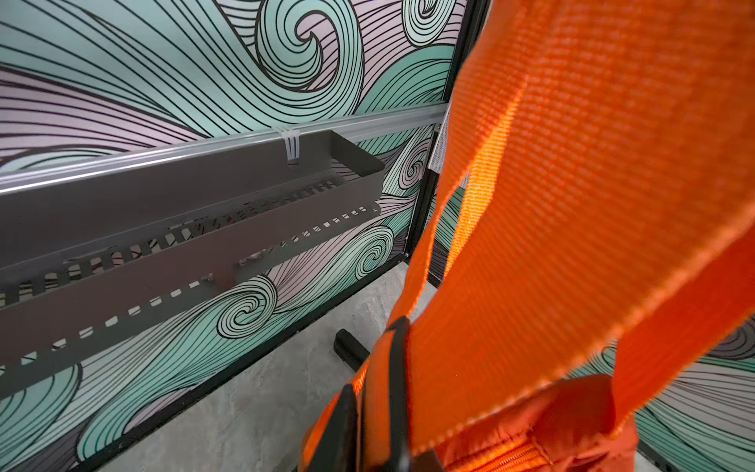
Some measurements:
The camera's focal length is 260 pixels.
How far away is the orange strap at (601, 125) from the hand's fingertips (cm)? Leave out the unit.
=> 9.5
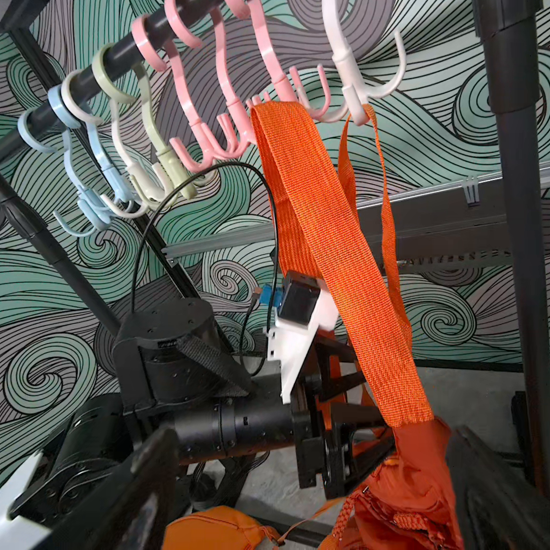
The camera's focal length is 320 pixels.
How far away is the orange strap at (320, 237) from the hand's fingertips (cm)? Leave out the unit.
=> 13.3
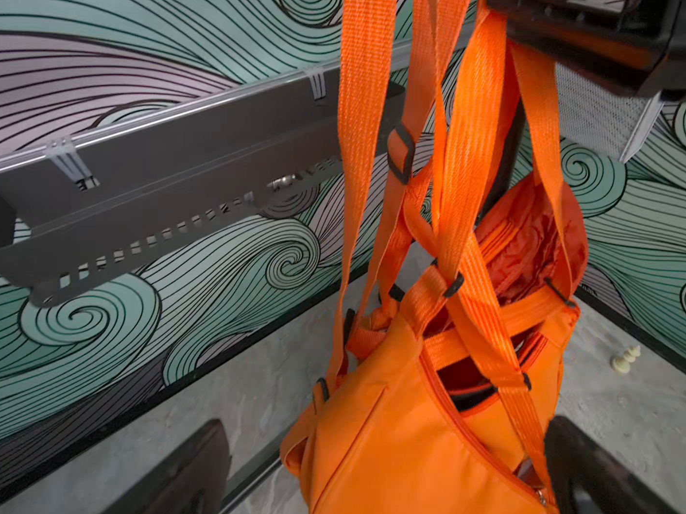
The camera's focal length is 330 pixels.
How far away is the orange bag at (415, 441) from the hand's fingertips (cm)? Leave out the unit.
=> 20.9
